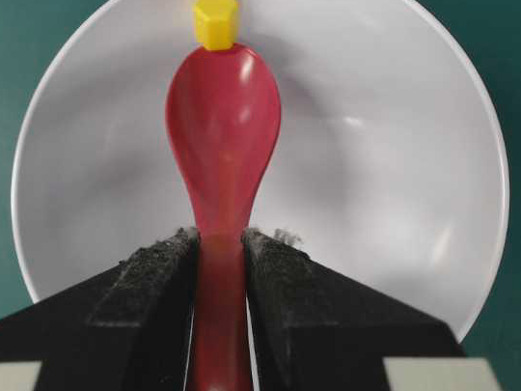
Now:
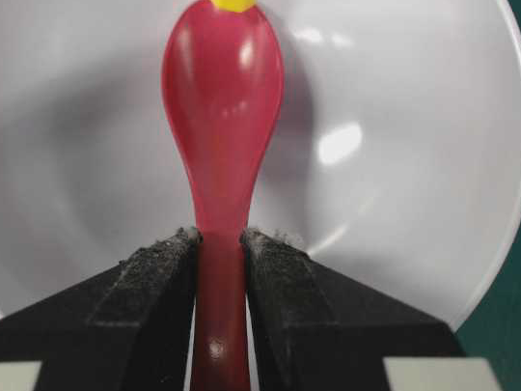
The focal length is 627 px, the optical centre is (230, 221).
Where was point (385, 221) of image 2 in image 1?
[388, 260]
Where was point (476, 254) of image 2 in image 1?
[462, 294]
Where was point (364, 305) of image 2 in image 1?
on the gripper
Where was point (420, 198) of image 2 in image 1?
[418, 242]
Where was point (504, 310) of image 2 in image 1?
[490, 341]
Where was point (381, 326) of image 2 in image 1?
on the gripper
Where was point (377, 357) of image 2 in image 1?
on the gripper
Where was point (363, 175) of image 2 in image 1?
[370, 218]
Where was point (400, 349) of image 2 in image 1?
on the gripper
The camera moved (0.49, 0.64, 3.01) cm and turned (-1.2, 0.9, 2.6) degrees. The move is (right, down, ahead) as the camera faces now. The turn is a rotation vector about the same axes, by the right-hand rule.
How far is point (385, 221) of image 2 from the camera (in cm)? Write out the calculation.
Same point in image 1: (388, 260)
Lens distortion: small
Corrected for the turn = (388, 260) rotated by (1.2, -0.9, -2.6) degrees = (379, 240)
Parallax in y = 240 − 221 = 19 px
Pixels from centre = 240 − 221 = 19 px
Depth = (focal length × move down − pixels from centre × move ahead) / parallax = (627 × 0.64 − 19 × 3.01) / 19 = (401.28 − 57.19) / 19 = 344.09 / 19 = 18.1 cm
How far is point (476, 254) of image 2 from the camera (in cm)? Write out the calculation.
Same point in image 1: (462, 294)
Lens distortion: small
Corrected for the turn = (462, 294) rotated by (1.2, -0.9, -2.6) degrees = (453, 270)
Parallax in x = 453 − 476 = -23 px
Pixels from centre = 453 − 230 = 223 px
Depth = (focal length × move right − pixels from centre × move ahead) / parallax = (627 × 0.49 − 223 × 3.01) / (-23) = (307.23 − 671.23) / (-23) = -364 / (-23) = 15.8 cm
